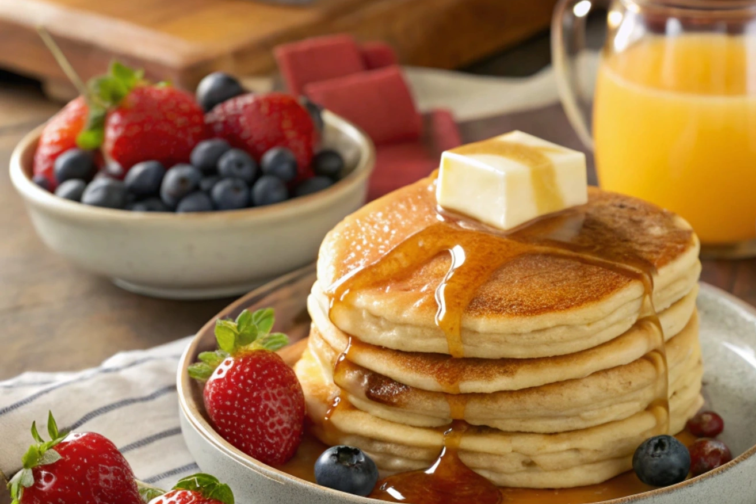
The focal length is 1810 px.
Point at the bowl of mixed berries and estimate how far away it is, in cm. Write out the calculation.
Position in the image: (190, 183)
Endpoints: (12, 181), (365, 183)
Apparent size = √((365 - 12)² + (183 - 181)²) = 353 px
Real size ≈ 14.8 cm
Depth = focal length × real size / apparent size = 1810 × 14.8 / 353 = 75.9 cm
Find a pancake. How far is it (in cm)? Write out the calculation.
Position in the image: (492, 442)
Endpoints: (313, 425), (680, 428)
Apparent size = √((680 - 313)² + (428 - 425)²) = 367 px
Real size ≈ 12.5 cm
Depth = focal length × real size / apparent size = 1810 × 12.5 / 367 = 61.6 cm
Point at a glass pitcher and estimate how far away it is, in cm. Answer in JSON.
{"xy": [704, 60], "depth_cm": 77.8}
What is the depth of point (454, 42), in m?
1.04
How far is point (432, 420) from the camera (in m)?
0.61
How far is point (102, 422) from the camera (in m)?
0.67
